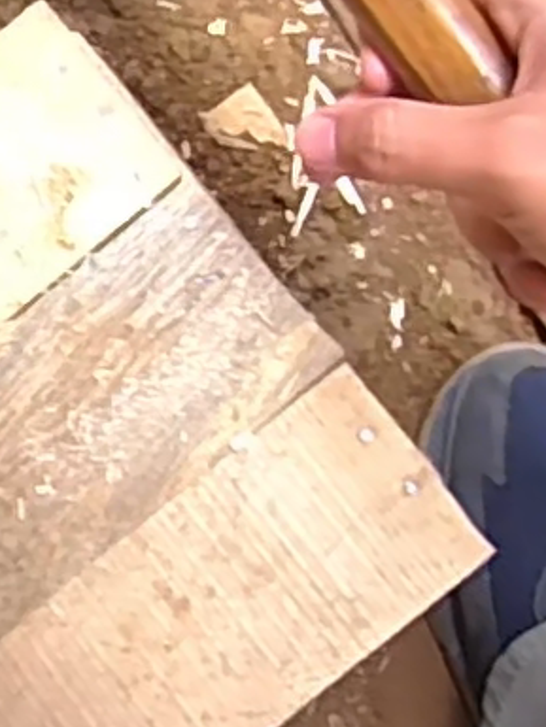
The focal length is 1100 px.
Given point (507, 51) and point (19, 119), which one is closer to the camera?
point (507, 51)

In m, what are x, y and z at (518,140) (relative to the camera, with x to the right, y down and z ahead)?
(0.058, -0.053, 0.265)

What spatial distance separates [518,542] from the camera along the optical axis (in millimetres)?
495

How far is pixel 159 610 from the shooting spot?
0.424 meters

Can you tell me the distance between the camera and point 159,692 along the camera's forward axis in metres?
0.425

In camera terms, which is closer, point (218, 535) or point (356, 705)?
point (218, 535)

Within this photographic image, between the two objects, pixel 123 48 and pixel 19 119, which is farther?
pixel 123 48

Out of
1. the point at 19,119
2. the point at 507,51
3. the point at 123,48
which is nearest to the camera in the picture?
the point at 507,51

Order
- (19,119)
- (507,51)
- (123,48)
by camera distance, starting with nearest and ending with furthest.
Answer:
1. (507,51)
2. (19,119)
3. (123,48)

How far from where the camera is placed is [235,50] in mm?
516

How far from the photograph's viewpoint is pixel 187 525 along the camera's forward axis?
423 mm

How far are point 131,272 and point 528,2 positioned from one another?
0.619 feet

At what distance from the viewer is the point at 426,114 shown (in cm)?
27.9

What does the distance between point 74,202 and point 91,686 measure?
18.1cm

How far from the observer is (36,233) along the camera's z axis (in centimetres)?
41.3

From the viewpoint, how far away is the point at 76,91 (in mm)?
413

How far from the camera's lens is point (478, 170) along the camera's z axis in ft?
0.883

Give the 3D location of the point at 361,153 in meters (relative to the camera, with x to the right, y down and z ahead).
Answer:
(0.023, -0.055, 0.287)

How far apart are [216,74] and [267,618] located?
0.803 feet

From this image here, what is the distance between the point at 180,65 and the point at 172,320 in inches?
5.87

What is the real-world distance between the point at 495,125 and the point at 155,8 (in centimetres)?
27.4

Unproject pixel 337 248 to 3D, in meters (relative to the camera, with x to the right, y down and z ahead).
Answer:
(0.031, -0.056, 0.536)

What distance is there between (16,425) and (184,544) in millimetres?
77
